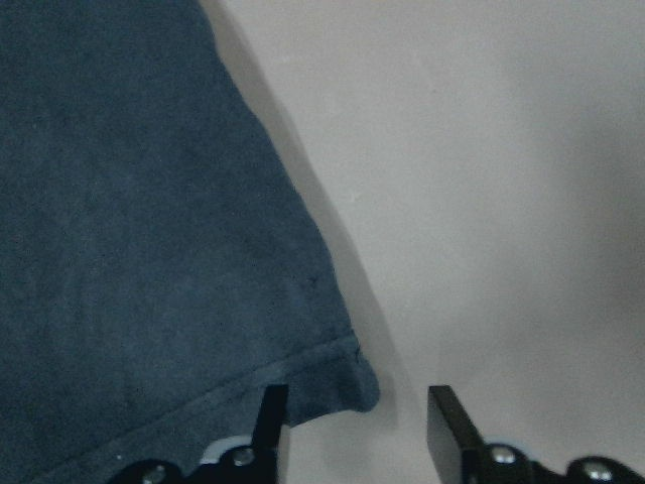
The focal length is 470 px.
Please identify which of pixel (x=347, y=217) and pixel (x=279, y=400) is nearest the camera.
=> Pixel (x=279, y=400).
camera to pixel (x=410, y=55) distance pls
=> 6.9in.
Compute the depth of pixel (x=148, y=140) in camera coordinates.
=> 7.3in.
